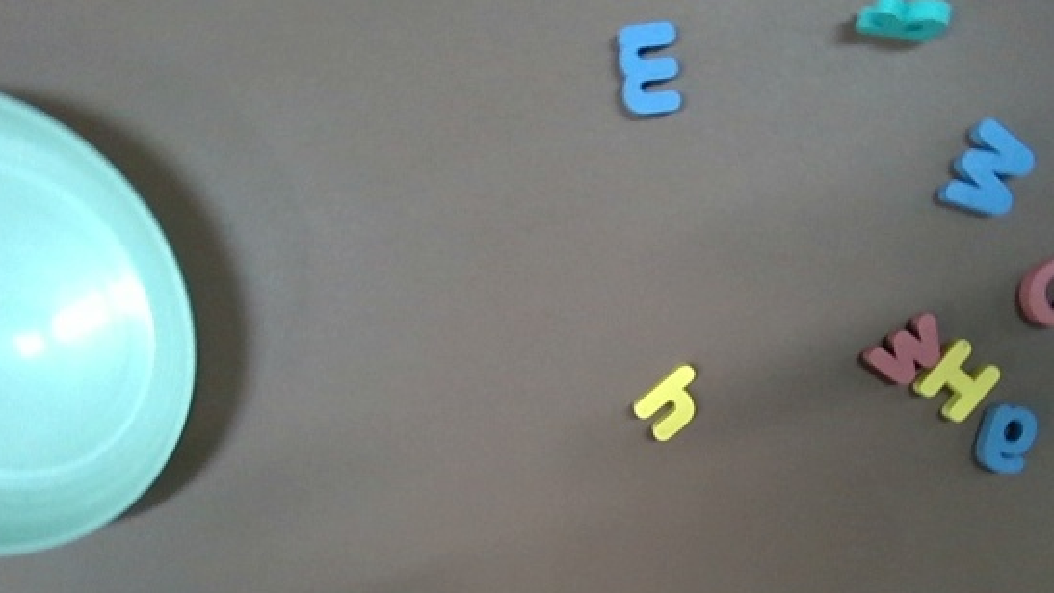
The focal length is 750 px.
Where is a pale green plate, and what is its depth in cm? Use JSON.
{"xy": [78, 332], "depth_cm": 33.1}
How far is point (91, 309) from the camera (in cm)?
32.9
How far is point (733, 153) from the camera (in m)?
0.338
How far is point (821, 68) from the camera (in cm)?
33.3
